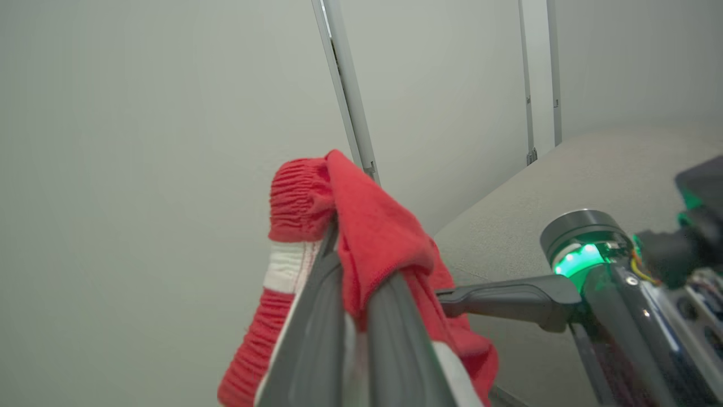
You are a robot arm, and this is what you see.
Question: does point column 632, row 121 sit further than 2 m away from the lens
(yes/no)
Answer: No.

Question: What's the depth to point column 311, row 141, in m? Just the number.
Answer: 0.692

Question: How far from the camera would you say point column 527, row 246 is, in m? Just the number.
Answer: 0.499

Question: Is point column 97, row 328 at less than 0.34 m from the camera? (yes/no)
Answer: No.

Question: What is the true 3D distance from point column 97, row 328 to point column 74, row 294, in m? Just the number.
Answer: 0.075

Question: what is distance of point column 401, row 164 to the camera
(Unit: m) Just the number.
Answer: 0.906

Question: please estimate depth for point column 74, row 294
(Unit: m) Just the number.
Answer: 0.441

Question: How far does point column 527, row 246 sit from point column 632, row 121, in m? Just the number.
Answer: 1.008

